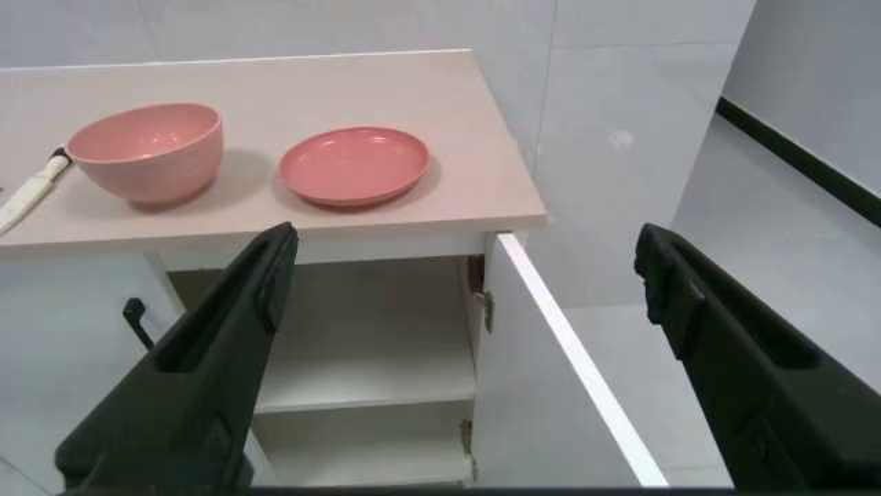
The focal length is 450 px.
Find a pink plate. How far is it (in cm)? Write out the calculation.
Pixel: (355, 166)
Edges: (280, 166), (427, 166)
Span in the image = 427 − 280 = 147 px
Real span ≈ 16.6 cm
Distance = focal length × real span / span in the image = 450 × 16.6 / 147 = 50.8 cm
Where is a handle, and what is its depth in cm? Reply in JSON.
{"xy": [132, 310], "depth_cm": 50.3}
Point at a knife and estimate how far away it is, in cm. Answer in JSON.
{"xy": [35, 188], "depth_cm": 50.6}
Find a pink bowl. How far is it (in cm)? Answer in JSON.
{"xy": [160, 170], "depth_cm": 42.9}
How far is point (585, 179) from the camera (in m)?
1.147
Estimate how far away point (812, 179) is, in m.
1.729
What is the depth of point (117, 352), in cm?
56.5
